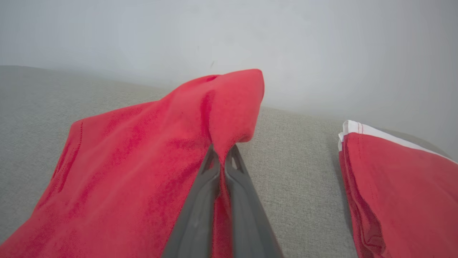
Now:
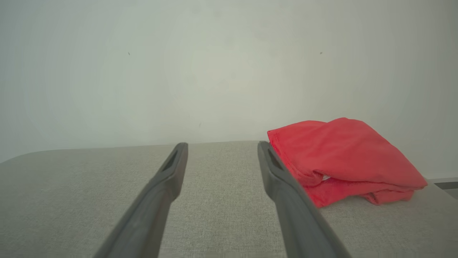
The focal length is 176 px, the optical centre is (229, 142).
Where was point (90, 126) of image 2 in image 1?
[68, 44]
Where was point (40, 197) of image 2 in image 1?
out of view
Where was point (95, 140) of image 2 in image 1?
[77, 63]
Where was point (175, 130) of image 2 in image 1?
[177, 68]
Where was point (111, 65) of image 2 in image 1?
out of view
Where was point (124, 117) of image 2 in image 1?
[109, 37]
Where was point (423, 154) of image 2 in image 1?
out of view
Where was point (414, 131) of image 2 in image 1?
out of view
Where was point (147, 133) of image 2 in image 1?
[141, 66]
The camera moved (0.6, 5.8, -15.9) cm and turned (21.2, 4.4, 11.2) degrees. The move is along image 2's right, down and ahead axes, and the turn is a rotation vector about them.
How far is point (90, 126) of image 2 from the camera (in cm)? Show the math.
Match in image 1: (68, 44)
Lens distortion: too large to triangulate
Estimated depth ≈ 63.4 cm
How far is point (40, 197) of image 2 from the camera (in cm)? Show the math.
Match in image 1: out of view, so can't triangulate
Estimated depth ≈ 29.3 cm
